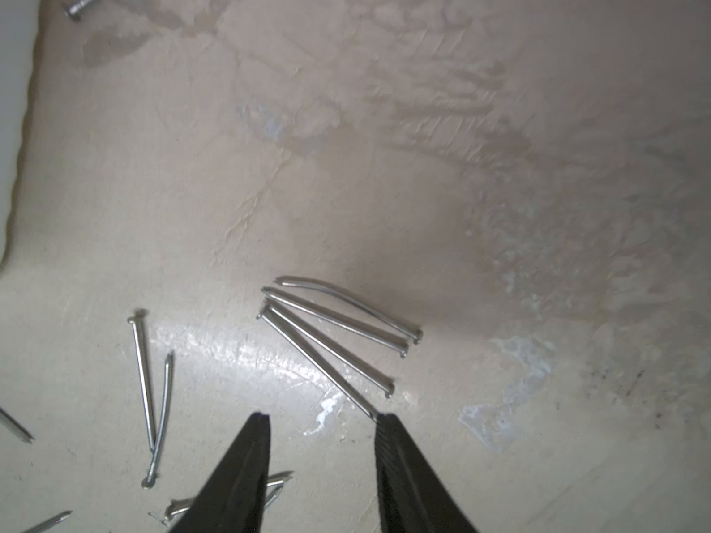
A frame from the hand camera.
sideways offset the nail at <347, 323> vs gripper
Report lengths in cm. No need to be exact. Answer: right 1 centimetre
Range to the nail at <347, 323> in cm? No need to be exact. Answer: 15 centimetres
